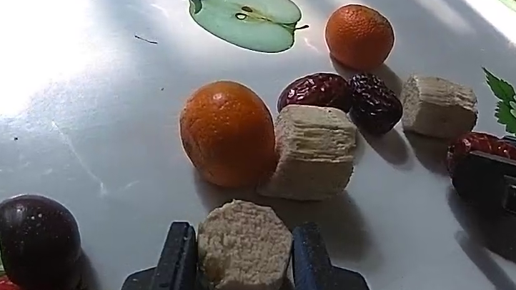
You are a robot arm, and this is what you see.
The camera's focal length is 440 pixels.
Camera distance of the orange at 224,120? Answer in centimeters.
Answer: 13.1 cm
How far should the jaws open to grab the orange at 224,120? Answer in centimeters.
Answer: 2.9 cm
